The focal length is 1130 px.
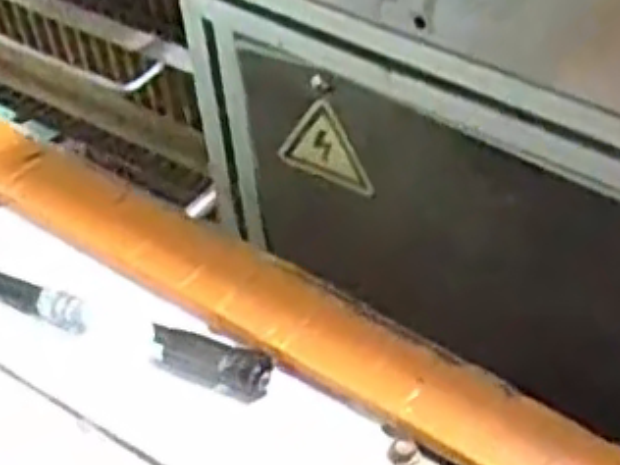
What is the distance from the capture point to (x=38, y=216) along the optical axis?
0.49 m

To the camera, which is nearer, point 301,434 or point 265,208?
point 301,434

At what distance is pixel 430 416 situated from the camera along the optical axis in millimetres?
389

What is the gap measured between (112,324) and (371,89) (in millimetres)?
138

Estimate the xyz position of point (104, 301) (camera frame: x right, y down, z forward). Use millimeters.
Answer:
(-81, 27, 452)

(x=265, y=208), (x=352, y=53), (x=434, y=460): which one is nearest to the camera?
(x=434, y=460)

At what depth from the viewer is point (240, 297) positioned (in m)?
0.43

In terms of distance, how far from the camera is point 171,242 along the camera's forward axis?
1.516 ft

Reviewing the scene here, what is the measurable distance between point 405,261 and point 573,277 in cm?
8.9

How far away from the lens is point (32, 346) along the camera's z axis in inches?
17.58

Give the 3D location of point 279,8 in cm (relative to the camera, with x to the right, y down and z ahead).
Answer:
(-1.2, -8.9, 45.5)

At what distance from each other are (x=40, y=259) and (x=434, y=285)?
0.17 metres

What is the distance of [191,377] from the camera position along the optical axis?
42.8 cm

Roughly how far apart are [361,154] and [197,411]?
0.440 feet

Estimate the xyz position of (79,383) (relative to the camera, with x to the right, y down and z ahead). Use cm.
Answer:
(-8.7, 5.7, 43.1)

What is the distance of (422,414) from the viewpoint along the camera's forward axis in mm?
390

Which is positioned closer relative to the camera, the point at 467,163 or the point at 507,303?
the point at 467,163

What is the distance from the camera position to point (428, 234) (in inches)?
19.48

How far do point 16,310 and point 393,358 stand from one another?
0.16 meters

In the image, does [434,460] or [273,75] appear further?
[273,75]

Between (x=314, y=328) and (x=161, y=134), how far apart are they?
0.35 metres

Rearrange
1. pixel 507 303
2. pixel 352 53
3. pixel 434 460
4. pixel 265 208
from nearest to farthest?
1. pixel 434 460
2. pixel 352 53
3. pixel 507 303
4. pixel 265 208

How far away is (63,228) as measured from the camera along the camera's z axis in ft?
1.59
